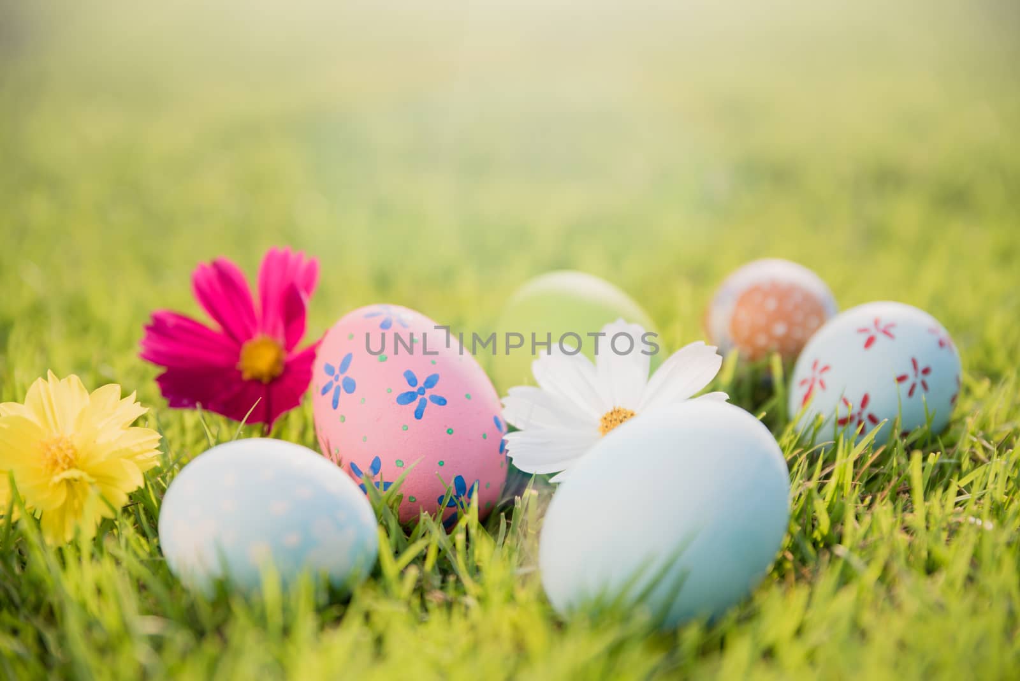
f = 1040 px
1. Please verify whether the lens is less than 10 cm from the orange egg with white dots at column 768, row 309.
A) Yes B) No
B
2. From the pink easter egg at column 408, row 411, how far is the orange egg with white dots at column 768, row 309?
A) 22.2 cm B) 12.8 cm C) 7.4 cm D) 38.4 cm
B
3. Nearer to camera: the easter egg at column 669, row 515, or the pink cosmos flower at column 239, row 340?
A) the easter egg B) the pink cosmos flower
A
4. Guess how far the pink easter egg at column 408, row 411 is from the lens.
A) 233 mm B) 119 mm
A
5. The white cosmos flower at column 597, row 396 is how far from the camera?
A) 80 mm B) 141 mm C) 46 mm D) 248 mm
D
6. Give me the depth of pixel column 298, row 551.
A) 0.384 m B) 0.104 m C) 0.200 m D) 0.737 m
C
